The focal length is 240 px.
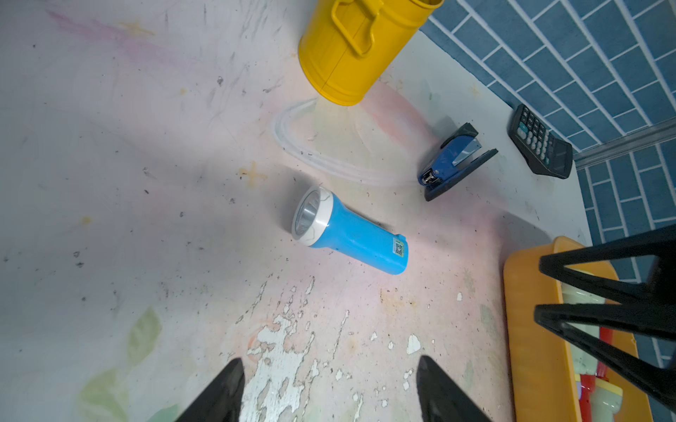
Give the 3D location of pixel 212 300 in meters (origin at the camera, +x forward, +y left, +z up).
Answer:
(0.176, 0.087, -0.052)

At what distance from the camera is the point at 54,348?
13.3 cm

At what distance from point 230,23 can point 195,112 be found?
0.335ft

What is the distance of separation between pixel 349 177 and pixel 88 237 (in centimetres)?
21.3

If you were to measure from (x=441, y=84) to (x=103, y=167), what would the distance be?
0.45 meters

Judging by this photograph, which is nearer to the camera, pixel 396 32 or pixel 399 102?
pixel 396 32

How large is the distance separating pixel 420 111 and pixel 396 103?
0.155 ft

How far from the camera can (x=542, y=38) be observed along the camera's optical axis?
16.43 inches

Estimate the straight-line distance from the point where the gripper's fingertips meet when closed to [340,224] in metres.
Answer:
0.11

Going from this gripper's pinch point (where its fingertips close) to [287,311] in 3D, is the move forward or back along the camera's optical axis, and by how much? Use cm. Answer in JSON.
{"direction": "forward", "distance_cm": 10.5}

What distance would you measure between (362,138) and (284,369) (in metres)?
0.23

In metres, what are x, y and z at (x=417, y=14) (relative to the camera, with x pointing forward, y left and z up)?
(0.183, -0.068, 0.153)

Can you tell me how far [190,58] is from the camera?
0.662 feet

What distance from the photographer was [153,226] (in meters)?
0.17

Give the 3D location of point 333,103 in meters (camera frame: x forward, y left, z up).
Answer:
(0.269, -0.004, 0.130)

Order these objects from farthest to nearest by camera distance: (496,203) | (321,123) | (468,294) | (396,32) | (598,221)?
(598,221), (496,203), (468,294), (321,123), (396,32)

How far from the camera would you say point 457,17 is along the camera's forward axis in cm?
39.5

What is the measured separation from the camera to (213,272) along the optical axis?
0.18 metres

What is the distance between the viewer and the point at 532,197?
1.561ft

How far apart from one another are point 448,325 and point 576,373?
0.17m

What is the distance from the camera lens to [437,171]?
29.3 cm

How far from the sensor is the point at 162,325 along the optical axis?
0.521 feet

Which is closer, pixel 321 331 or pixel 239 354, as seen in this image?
pixel 239 354

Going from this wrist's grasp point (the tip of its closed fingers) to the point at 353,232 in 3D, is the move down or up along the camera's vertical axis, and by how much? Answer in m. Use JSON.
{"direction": "up", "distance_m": 0.044}

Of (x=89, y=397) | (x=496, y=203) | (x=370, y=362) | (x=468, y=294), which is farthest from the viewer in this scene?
(x=496, y=203)

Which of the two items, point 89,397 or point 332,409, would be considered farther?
point 332,409

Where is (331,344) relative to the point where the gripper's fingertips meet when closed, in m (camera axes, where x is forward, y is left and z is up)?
(0.117, -0.001, -0.050)
